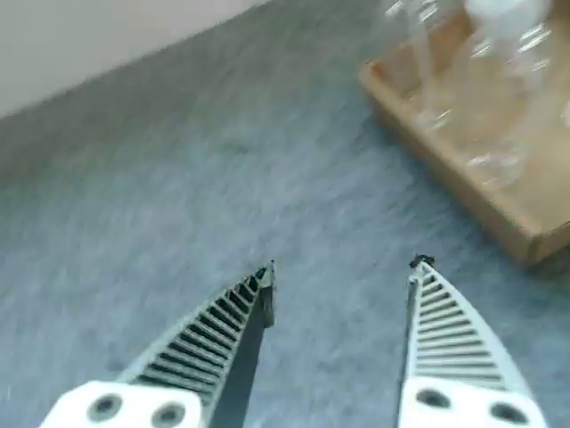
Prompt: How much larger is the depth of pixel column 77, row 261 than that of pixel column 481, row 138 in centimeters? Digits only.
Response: 7.5

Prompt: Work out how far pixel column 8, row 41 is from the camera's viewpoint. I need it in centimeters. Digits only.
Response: 42.3

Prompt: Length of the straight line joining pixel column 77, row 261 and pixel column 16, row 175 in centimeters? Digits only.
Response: 16.7

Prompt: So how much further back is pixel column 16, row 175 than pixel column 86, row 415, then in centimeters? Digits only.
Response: 35.4

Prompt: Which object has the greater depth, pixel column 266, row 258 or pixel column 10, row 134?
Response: pixel column 10, row 134

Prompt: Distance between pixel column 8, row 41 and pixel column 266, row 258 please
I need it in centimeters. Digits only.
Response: 38.3

